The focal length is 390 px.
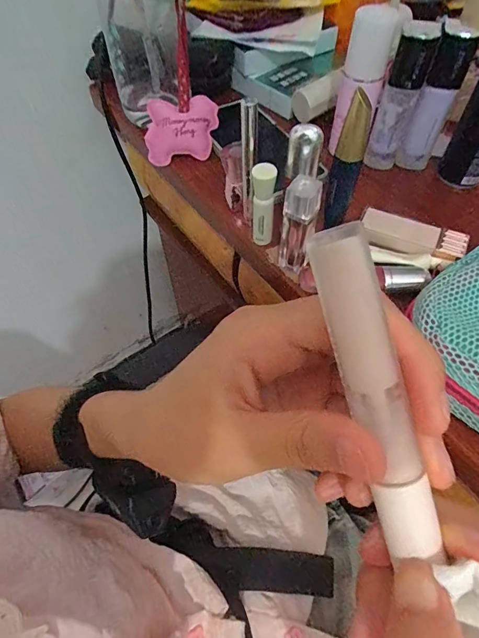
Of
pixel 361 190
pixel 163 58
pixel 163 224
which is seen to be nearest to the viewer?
pixel 163 58

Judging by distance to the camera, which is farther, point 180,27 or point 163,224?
point 163,224

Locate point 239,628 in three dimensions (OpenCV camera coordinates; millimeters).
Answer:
(0, 214, 271)

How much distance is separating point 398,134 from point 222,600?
428 millimetres

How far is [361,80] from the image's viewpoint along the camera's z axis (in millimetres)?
358

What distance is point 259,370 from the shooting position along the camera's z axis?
0.431 feet

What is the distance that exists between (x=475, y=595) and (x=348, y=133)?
27.5cm

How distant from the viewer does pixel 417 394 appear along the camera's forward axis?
105mm

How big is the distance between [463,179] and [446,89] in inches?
3.35

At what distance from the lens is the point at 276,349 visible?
0.13 metres

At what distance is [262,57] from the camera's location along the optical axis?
44.9 cm

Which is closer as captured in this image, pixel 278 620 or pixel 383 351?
pixel 383 351

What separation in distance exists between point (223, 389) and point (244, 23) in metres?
0.50

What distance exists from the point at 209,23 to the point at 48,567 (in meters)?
0.56

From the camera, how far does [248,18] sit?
0.46 meters

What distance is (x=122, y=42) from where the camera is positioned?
372mm

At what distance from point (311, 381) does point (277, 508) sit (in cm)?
31.5

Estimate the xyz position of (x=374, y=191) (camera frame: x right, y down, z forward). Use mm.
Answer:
(149, -140, 431)

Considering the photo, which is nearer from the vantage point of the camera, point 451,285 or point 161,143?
point 451,285

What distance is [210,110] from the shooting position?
1.329 ft

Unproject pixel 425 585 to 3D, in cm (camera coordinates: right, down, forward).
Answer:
(4.9, 7.0, 10.2)

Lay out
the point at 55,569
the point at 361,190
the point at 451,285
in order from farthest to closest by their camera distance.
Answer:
the point at 361,190, the point at 451,285, the point at 55,569

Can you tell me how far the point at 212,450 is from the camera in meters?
0.13
